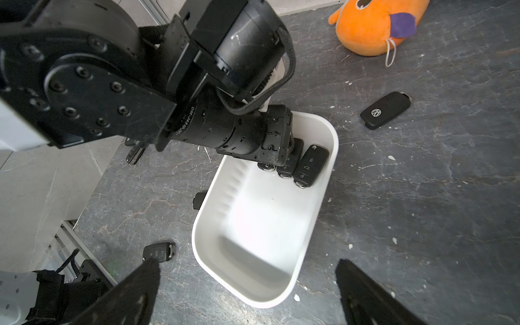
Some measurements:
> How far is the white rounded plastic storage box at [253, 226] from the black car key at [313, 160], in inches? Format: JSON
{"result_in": 5.5}
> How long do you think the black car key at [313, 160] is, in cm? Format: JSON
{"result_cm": 6.8}
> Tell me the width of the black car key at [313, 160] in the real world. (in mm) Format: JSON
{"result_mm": 34}
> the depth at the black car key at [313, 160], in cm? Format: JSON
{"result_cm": 28.6}
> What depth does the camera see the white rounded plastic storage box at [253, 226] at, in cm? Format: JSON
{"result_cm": 30.5}
